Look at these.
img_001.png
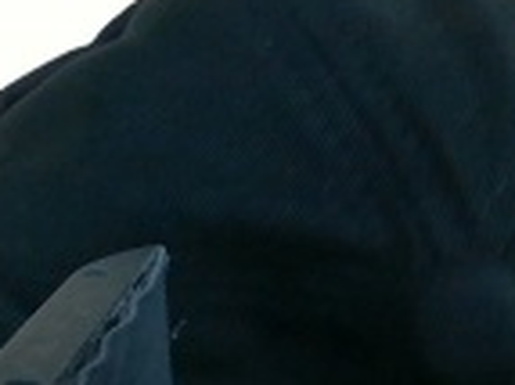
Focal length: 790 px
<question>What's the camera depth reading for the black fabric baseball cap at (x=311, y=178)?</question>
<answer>~13.7 centimetres</answer>
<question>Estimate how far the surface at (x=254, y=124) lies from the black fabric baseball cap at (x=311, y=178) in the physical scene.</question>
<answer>~1.4 centimetres</answer>
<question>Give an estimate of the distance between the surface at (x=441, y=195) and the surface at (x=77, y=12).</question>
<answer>~12.6 centimetres</answer>
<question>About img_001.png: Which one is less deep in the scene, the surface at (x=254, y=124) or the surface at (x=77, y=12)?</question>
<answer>The surface at (x=254, y=124)</answer>
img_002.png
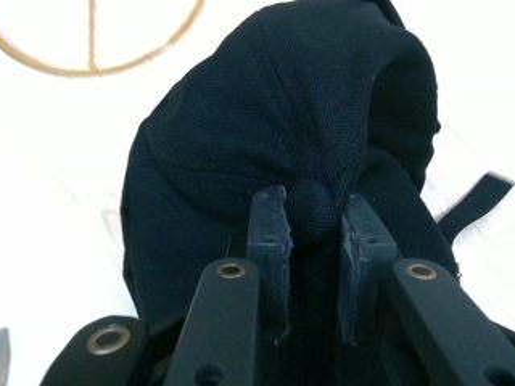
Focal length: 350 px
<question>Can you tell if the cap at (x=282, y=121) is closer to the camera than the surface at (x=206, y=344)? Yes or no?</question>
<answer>No</answer>
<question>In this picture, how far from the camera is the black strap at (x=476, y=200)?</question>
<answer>~20.8 centimetres</answer>
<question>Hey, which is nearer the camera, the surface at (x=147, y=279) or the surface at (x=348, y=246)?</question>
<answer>The surface at (x=348, y=246)</answer>
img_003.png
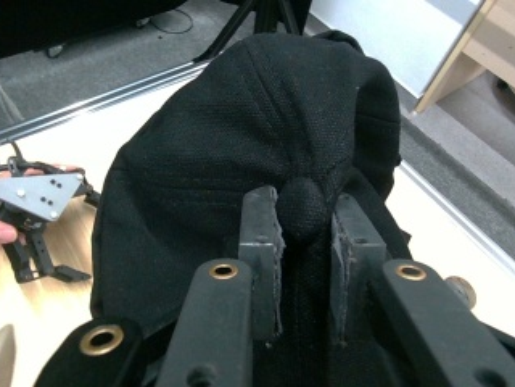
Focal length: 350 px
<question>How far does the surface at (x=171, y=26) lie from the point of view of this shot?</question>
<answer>~166.6 centimetres</answer>
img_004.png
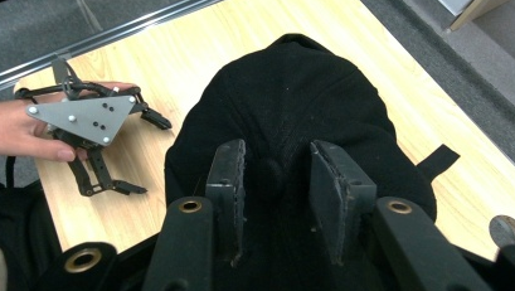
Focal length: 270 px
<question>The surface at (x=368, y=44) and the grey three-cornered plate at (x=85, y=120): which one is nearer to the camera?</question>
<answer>The grey three-cornered plate at (x=85, y=120)</answer>
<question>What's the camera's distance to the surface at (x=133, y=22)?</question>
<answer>~118.8 centimetres</answer>
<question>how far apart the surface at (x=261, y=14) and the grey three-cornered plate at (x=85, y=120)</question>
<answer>~35.5 centimetres</answer>
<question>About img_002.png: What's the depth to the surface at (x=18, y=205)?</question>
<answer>~21.2 centimetres</answer>
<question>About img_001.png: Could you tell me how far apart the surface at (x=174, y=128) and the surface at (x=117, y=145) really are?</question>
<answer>~1.0 centimetres</answer>
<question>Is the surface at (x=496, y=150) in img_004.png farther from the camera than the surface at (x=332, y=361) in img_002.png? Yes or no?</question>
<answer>Yes</answer>
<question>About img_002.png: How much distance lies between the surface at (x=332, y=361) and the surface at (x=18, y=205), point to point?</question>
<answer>~20.4 centimetres</answer>
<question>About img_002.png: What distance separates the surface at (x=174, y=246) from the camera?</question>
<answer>~13.2 centimetres</answer>
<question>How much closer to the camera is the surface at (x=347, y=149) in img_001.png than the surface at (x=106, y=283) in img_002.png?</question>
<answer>6.6 centimetres</answer>
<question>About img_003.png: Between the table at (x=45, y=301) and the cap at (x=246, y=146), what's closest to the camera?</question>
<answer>The cap</answer>
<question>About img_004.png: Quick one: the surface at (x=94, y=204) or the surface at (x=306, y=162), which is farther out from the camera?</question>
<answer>The surface at (x=94, y=204)</answer>
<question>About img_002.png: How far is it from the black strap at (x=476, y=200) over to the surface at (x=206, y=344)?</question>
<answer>~21.2 centimetres</answer>
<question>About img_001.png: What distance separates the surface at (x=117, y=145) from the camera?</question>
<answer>~13.4 centimetres</answer>
